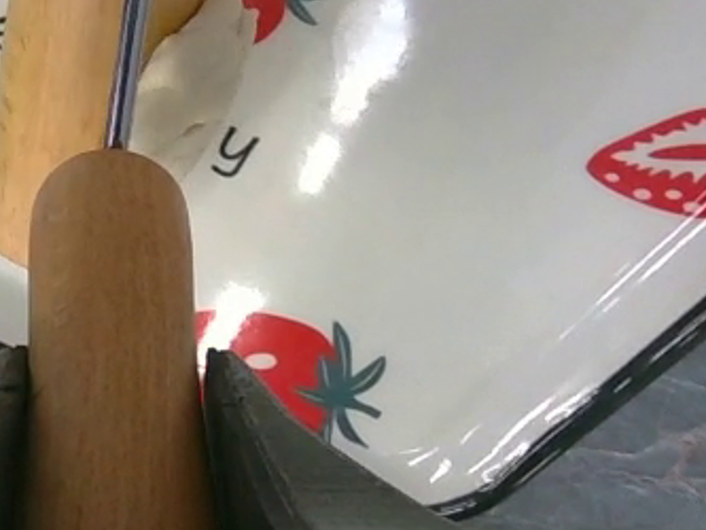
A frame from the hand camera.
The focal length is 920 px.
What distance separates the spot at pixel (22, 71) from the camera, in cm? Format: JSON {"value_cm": 18.2}
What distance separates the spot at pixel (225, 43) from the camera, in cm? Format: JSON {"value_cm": 20.7}
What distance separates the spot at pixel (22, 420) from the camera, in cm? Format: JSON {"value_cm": 11.8}
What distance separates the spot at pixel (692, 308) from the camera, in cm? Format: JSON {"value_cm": 28.0}
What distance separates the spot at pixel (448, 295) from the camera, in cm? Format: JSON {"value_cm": 27.9}
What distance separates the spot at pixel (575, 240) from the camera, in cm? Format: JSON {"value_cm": 26.6}
